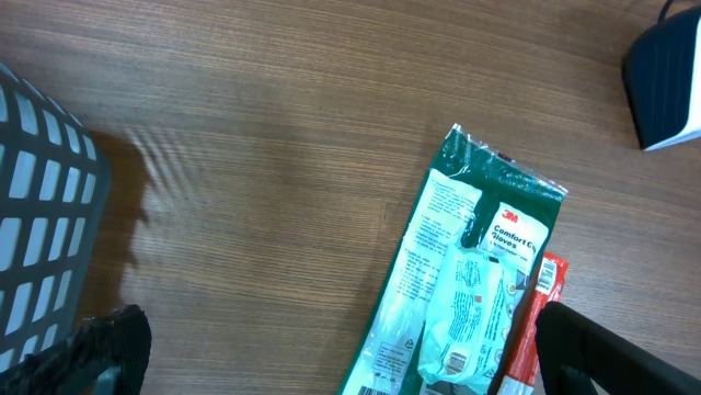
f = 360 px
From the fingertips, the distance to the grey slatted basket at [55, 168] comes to 8.2 in.
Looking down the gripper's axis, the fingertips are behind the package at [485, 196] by 8.8 in.
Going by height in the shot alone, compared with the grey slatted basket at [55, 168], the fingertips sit lower.
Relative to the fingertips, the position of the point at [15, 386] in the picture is lower.
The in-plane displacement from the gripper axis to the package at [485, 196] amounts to 4.9 in to the right and 2.8 in down.
